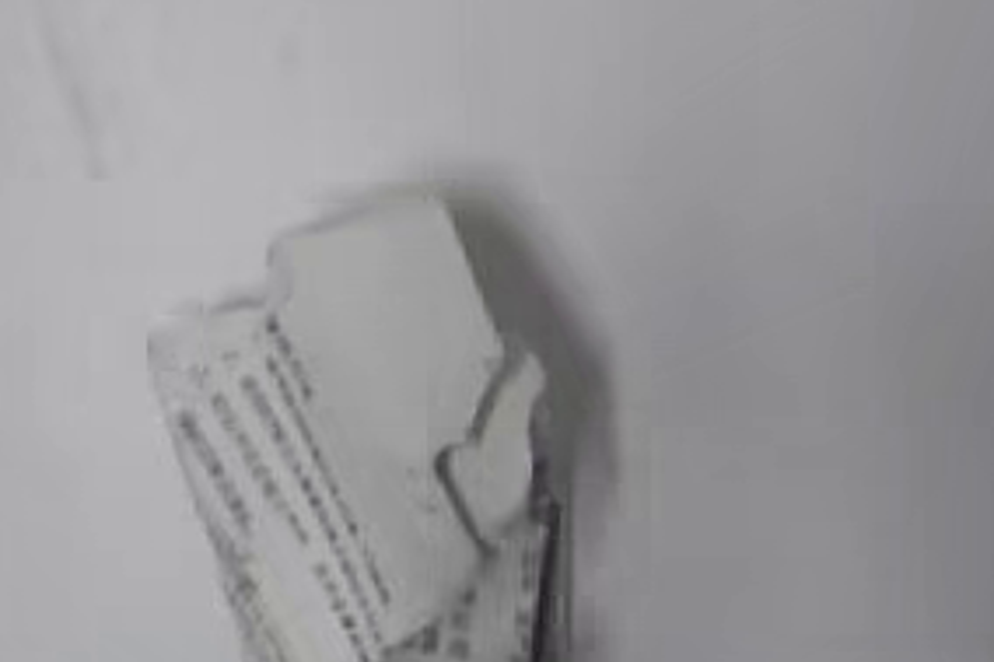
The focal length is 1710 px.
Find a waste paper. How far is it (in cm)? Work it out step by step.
Location: (379, 530)
Edge pixels: (225, 597), (558, 501)
Apparent size = sqrt((558 - 225)^2 + (597 - 501)^2) = 347 px
True size: about 4.6 cm
Distance from the camera = focal length * true size / apparent size = 1710 * 4.6 / 347 = 22.7 cm
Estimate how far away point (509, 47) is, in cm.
20.6
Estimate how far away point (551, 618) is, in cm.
22.2
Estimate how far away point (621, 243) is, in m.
0.210
